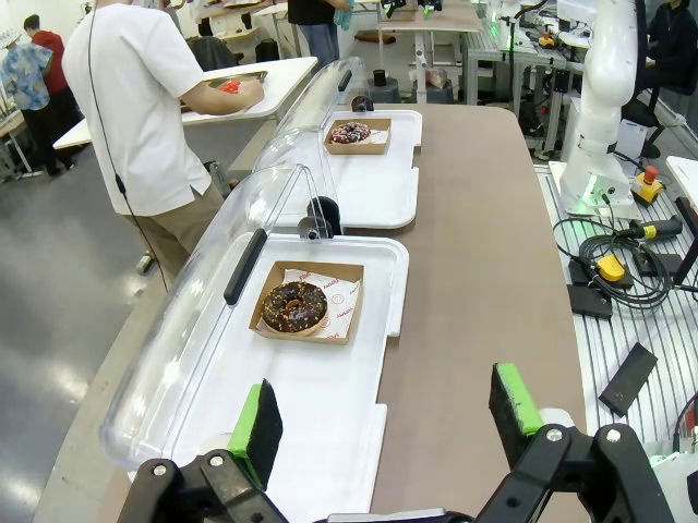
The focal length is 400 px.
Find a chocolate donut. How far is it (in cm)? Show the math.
Pixel: (295, 309)
Endpoints: (263, 304), (327, 312)
Apparent span = √((327 − 263)² + (312 − 304)²) = 64 px
True span ≈ 9.2 cm
Depth = focal length × true span ÷ apparent span = 400 × 9.2 ÷ 64 = 57.5 cm
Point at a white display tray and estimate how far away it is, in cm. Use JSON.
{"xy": [325, 384], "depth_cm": 48.0}
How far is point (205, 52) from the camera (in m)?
2.27
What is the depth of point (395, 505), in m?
0.38
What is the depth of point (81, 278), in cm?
204.0
